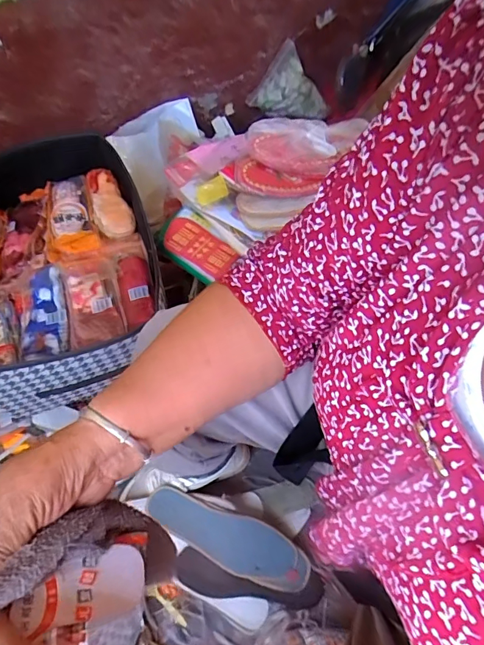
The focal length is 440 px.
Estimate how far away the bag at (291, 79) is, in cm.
134.5
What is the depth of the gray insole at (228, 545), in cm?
71.3
